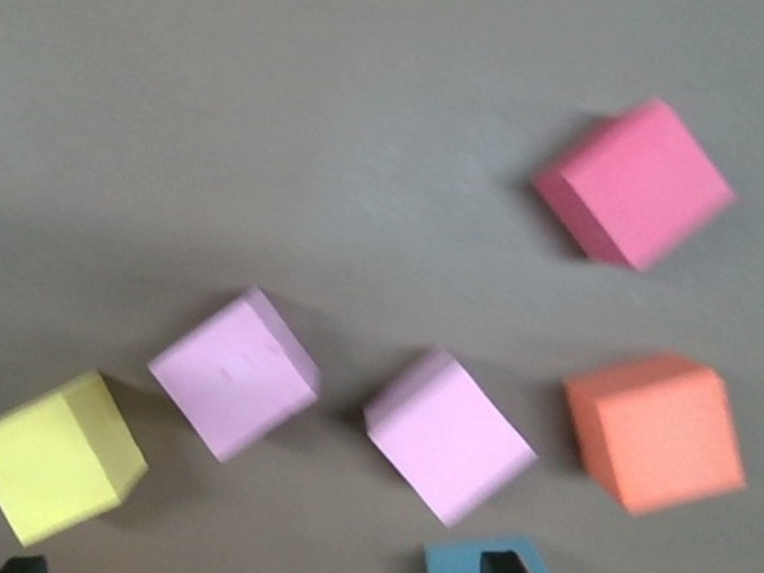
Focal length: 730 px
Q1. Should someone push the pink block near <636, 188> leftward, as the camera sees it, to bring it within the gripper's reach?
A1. yes

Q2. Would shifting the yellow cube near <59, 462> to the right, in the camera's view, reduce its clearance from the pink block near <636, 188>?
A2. yes

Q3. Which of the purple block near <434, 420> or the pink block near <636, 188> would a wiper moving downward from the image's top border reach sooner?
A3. the pink block

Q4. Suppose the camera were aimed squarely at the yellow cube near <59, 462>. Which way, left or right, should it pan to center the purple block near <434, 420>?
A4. right

